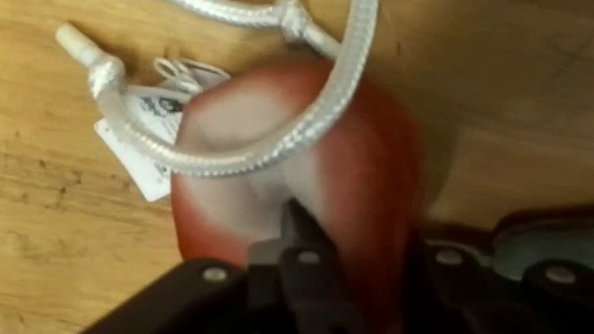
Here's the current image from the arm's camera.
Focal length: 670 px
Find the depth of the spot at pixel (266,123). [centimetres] Approximately 15.4 centimetres.
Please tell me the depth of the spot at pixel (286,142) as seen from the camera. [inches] Approximately 5.8 inches.
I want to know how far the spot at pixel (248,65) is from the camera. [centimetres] Approximately 19.2 centimetres.
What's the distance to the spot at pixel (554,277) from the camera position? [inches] Approximately 5.0 inches.
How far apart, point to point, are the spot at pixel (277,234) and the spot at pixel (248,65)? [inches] Approximately 2.3 inches.
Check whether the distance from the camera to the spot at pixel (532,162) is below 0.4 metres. Yes.
